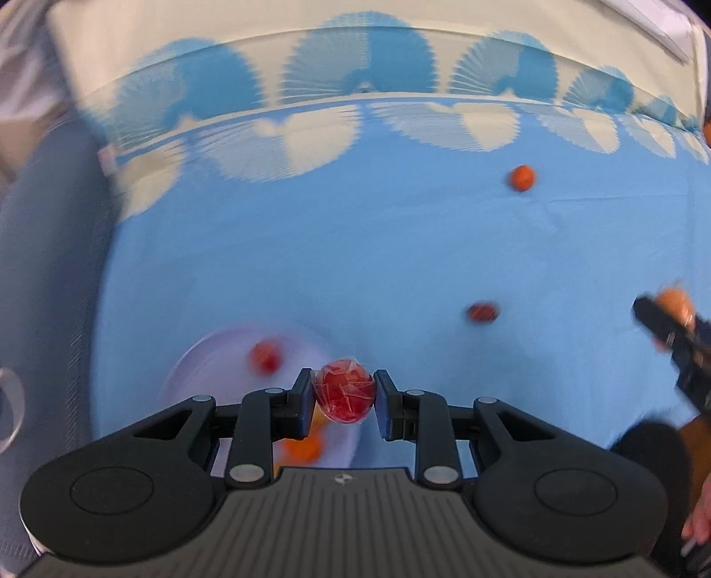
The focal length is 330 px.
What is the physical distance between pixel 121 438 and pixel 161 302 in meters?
0.343

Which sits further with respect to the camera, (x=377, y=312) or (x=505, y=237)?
(x=505, y=237)

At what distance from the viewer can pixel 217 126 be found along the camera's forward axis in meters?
0.465

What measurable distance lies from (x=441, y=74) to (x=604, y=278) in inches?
16.67

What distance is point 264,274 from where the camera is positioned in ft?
1.224

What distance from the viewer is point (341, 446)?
27.2cm

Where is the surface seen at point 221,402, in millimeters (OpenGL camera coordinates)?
(-124, -105, -301)

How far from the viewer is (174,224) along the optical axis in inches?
16.41

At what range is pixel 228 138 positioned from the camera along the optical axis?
0.471 metres

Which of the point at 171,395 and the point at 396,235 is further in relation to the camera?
the point at 396,235

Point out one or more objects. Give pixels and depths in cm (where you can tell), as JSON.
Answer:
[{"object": "grey-blue cushion", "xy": [49, 289]}, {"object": "dark red fruit", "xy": [483, 312], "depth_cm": 32.3}, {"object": "blue cloth", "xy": [356, 267], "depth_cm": 37.0}, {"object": "red wrapped fruit", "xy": [342, 395], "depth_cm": 13.0}, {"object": "orange fruit", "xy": [305, 447]}, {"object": "pale plate", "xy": [209, 356], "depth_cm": 31.4}]

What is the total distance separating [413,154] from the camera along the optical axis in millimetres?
446

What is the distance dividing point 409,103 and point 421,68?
0.228 feet

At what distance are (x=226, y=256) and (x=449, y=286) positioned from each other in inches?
10.48

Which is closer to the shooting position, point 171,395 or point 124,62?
point 171,395

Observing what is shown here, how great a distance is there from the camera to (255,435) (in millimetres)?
75

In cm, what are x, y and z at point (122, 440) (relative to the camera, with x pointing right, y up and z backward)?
(-5.6, -3.6, -6.3)

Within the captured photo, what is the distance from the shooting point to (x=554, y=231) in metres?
0.378
